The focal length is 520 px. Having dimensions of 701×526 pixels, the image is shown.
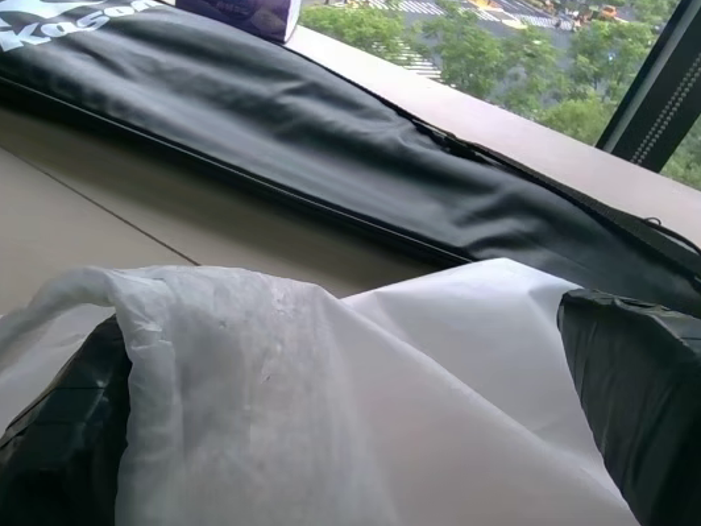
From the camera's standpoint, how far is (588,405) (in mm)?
91

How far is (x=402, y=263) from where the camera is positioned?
0.808 ft

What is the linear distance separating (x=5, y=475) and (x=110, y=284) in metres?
0.028

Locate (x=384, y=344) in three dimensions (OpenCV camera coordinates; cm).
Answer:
(0.8, 2.1, 13.5)

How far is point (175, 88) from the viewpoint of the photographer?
0.970 feet

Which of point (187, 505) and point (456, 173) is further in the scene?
point (456, 173)

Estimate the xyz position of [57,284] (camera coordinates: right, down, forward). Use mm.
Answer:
(-48, 4, 83)

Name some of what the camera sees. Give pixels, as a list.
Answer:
- drawstring bag [308, 429]

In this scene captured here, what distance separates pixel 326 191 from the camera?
25.6 centimetres

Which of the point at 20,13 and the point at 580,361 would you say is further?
the point at 20,13

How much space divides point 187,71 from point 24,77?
0.089m

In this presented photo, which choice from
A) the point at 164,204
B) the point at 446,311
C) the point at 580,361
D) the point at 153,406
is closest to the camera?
the point at 153,406

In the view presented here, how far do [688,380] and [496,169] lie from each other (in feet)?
0.800

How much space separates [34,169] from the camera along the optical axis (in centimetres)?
23.8

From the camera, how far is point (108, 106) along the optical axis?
0.869 ft

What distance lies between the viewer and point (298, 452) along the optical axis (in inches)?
3.57

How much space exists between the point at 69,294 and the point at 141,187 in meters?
0.178

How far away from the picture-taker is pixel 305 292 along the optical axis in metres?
0.125
